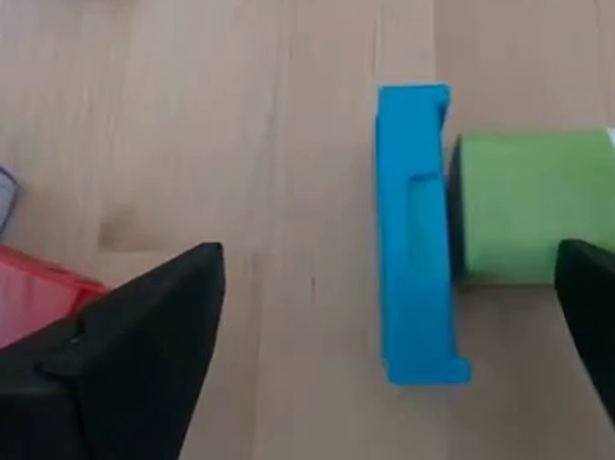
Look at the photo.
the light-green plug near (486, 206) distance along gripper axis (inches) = 0.5
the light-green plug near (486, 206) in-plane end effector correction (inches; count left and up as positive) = (-0.8, 0.3)
